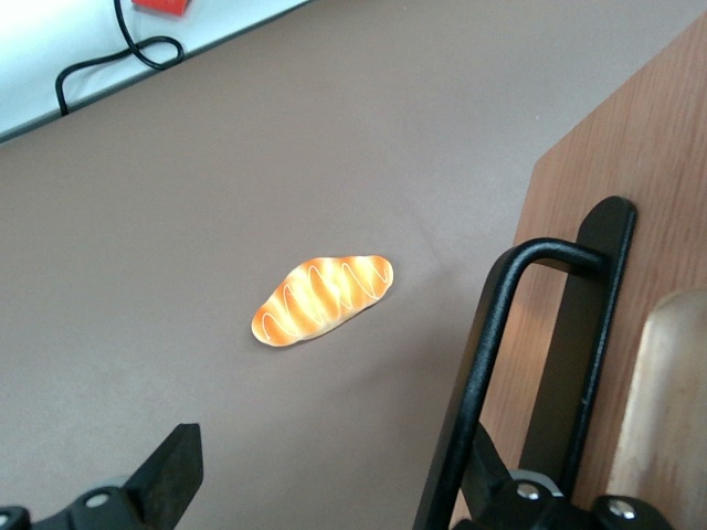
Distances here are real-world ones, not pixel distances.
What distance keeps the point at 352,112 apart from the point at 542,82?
7.72 inches

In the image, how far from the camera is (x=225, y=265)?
403mm

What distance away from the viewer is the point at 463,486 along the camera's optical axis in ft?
0.434

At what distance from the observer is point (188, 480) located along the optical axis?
135mm

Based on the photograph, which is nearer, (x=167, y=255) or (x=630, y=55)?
(x=167, y=255)

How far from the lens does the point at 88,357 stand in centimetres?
38.9

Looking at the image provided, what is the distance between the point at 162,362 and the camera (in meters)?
0.389

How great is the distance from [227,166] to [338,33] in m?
0.180

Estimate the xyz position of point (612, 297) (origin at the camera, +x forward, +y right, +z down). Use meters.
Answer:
(0.141, 0.085, 0.009)

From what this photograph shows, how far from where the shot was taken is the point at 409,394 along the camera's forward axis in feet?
1.272

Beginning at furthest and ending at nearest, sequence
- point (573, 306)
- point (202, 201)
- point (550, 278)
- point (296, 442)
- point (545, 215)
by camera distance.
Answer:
1. point (202, 201)
2. point (296, 442)
3. point (545, 215)
4. point (550, 278)
5. point (573, 306)

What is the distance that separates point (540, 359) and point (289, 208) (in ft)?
0.968

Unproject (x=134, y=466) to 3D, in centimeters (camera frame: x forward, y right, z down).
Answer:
(37.6, -19.7, 17.3)

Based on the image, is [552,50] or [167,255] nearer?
[167,255]

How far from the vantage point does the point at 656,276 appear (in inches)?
5.09

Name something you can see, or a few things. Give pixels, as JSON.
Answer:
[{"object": "thin black wire handle", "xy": [503, 366]}]

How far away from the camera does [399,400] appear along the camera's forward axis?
1.269 ft

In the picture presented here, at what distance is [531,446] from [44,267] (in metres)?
0.439
